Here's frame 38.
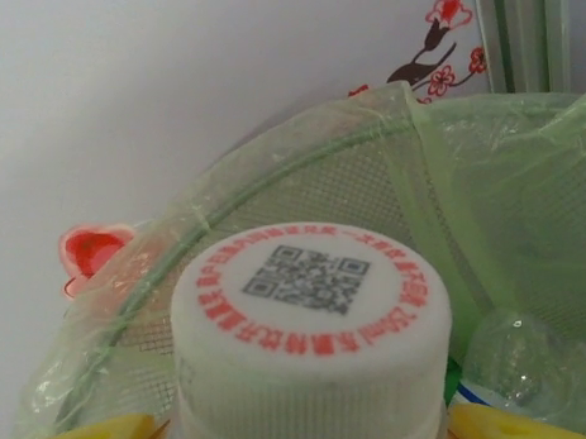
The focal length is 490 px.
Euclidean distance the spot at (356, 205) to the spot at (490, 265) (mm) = 72
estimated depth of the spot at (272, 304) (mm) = 68
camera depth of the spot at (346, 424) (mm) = 60
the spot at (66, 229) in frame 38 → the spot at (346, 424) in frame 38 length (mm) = 236
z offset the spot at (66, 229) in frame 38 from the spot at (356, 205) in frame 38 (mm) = 34
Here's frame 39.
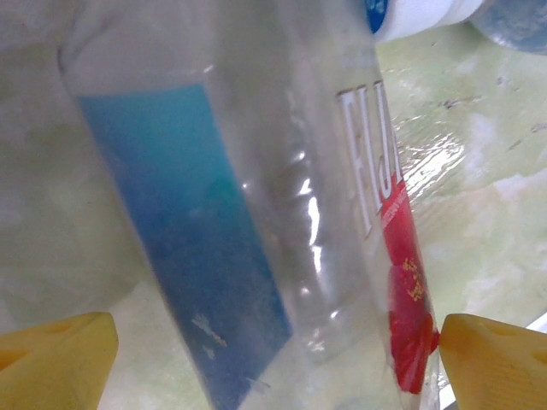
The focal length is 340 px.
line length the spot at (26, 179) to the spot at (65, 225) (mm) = 18
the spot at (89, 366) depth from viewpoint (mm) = 85
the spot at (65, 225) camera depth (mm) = 105
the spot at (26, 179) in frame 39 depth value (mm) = 101
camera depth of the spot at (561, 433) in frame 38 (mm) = 75
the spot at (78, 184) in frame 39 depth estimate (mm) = 103
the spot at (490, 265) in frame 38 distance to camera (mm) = 233
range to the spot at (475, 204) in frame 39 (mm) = 118
